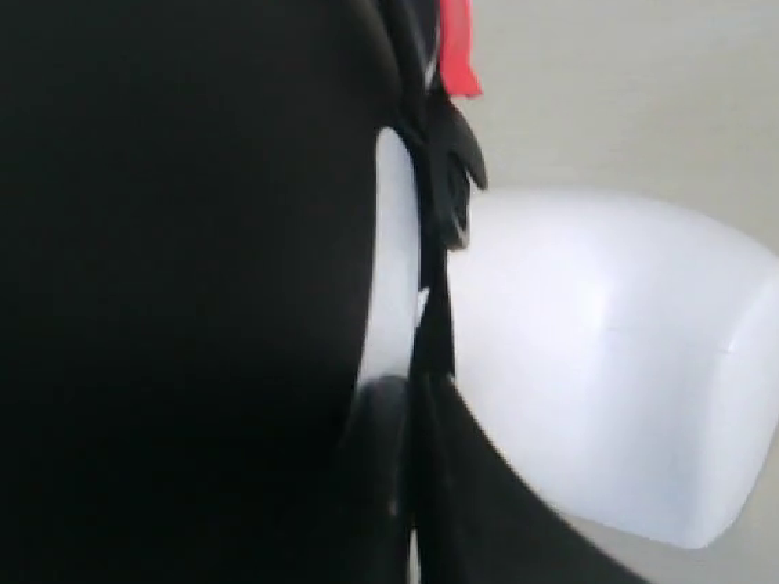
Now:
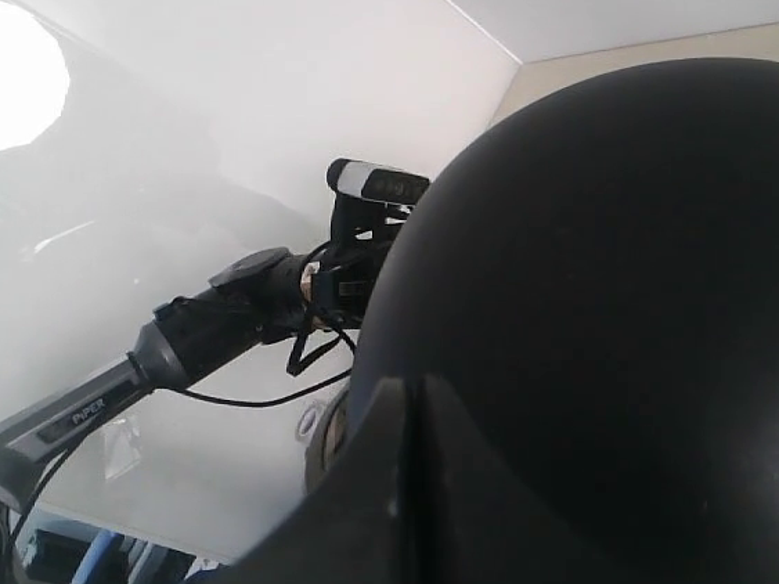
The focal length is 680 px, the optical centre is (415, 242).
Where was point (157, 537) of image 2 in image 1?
out of view
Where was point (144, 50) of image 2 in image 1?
out of view
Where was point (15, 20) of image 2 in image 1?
out of view
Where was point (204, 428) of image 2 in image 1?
out of view
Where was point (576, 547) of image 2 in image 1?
on the gripper
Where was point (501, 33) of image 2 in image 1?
out of view
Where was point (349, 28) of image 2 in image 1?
out of view
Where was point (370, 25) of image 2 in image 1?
out of view
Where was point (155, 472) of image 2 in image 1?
out of view
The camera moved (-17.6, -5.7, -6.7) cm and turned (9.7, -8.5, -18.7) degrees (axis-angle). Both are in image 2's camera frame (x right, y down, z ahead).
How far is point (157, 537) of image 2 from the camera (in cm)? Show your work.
Match in image 1: out of view, so can't triangulate
Depth ≈ 79.5 cm
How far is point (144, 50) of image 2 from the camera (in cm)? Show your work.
Match in image 1: out of view, so can't triangulate
Depth ≈ 75.1 cm
